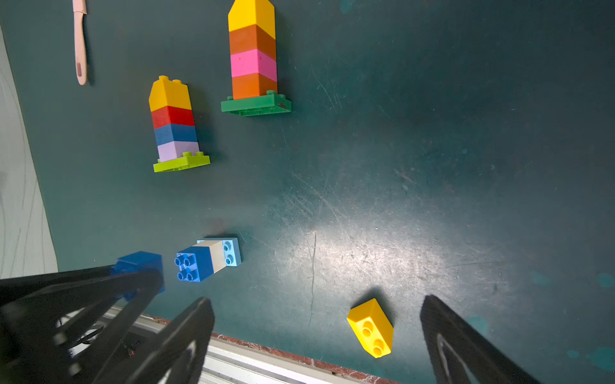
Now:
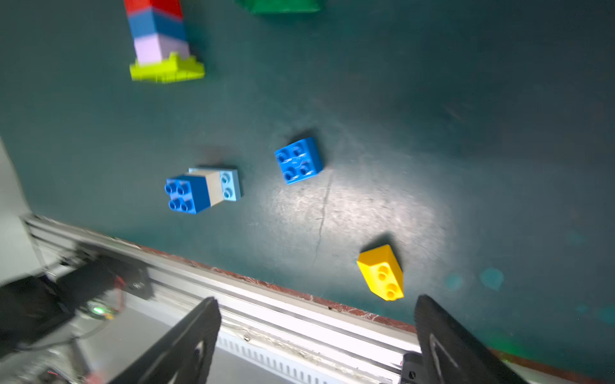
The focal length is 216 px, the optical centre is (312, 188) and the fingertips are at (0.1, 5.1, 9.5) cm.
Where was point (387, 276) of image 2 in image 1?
[372, 332]
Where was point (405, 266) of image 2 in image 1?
[394, 319]
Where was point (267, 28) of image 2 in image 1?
[256, 126]
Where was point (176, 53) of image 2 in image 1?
[188, 152]
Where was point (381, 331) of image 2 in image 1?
out of view
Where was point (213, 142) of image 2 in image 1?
[217, 216]
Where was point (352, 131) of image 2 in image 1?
[327, 197]
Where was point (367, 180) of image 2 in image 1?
[346, 238]
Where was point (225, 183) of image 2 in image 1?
[227, 250]
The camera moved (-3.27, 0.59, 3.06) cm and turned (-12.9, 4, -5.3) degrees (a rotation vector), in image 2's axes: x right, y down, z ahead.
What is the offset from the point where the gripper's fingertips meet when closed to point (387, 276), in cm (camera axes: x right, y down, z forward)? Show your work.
In image 1: (372, 332)
Lens distortion: small
With the camera's turn undone = (372, 332) rotated by (12.9, -4, 5.3) degrees = (341, 272)
Parallax in x = 341 − 387 = -46 px
Pixels from centre = 341 − 312 = 29 px
Depth = (focal length × move right − pixels from centre × move ahead) ÷ parallax = (216 × (-3.27) − 29 × 3.06) ÷ (-46) = (-706.32 − 88.74) ÷ (-46) = -795.06 ÷ (-46) = 17.3 cm
Right of the camera ≈ 6.1 cm
Down from the camera ≈ 6.6 cm
Offset = (right, down, depth) − fingertips = (6.1, 6.6, 17.3) − (0.1, 5.1, 9.5) = (6.0, 1.5, 7.8) cm
Would the fingertips close on that exact spot? no
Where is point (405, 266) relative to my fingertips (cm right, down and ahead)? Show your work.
In image 1: (394, 319)
Lens distortion: small
With the camera's turn undone = (394, 319) rotated by (12.9, -4, 5.3) degrees = (361, 263)
Parallax in x = 361 − 405 = -44 px
Pixels from centre = 361 − 312 = 49 px
Depth = (focal length × move right − pixels from centre × move ahead) ÷ parallax = (216 × (-3.27) − 49 × 3.06) ÷ (-44) = (-706.32 − 149.94) ÷ (-44) = -856.26 ÷ (-44) = 19.5 cm
Right of the camera ≈ 8.4 cm
Down from the camera ≈ 6.6 cm
Offset = (right, down, depth) − fingertips = (8.4, 6.6, 19.5) − (0.1, 5.1, 9.5) = (8.3, 1.5, 10.0) cm
Would the fingertips close on that exact spot? no
